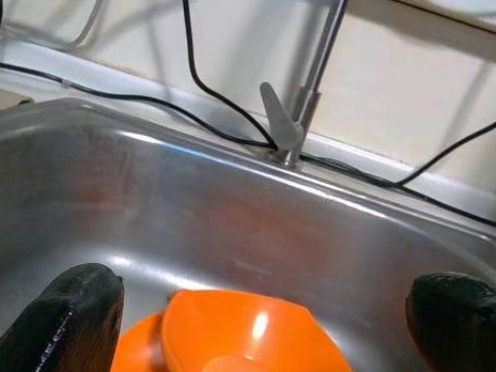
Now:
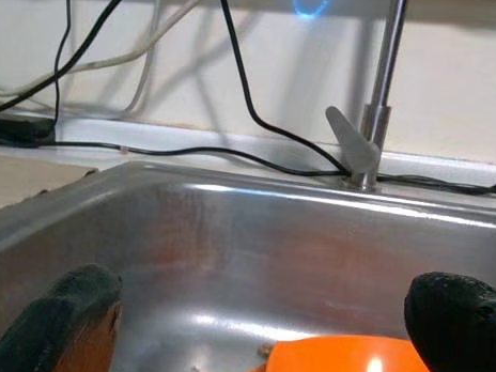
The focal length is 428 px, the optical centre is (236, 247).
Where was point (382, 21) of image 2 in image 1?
[327, 10]
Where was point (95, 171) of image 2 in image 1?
[30, 101]
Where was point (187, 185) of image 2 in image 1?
[121, 132]
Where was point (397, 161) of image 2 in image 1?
[321, 144]
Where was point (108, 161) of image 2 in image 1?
[47, 93]
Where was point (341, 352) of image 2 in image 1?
[237, 306]
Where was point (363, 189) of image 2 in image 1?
[286, 165]
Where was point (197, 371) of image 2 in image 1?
hidden
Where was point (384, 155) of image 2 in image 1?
[310, 136]
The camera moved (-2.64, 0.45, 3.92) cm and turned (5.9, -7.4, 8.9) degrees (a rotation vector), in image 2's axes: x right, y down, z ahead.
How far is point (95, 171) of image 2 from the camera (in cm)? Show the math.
Same point in image 1: (30, 101)
Lens distortion: small
Without the rotation = (30, 101) rotated by (-5.9, 7.4, -8.9) degrees = (83, 181)
Parallax in x = 83 − 95 = -12 px
Pixels from centre = 83 − 236 = -153 px
Depth = (focal length × move right − pixels from centre × move ahead) / parallax = (428 × (-2.64) − (-153) × 3.92) / (-12) = (-1129.92 − (-599.76)) / (-12) = -530.16 / (-12) = 44.2 cm
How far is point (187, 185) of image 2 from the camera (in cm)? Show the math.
Same point in image 1: (121, 132)
Lens distortion: small
Without the rotation = (121, 132) rotated by (-5.9, 7.4, -8.9) degrees = (168, 194)
Parallax in x = 168 − 187 = -19 px
Pixels from centre = 168 − 236 = -68 px
Depth = (focal length × move right − pixels from centre × move ahead) / parallax = (428 × (-2.64) − (-68) × 3.92) / (-19) = (-1129.92 − (-266.56)) / (-19) = -863.36 / (-19) = 45.4 cm
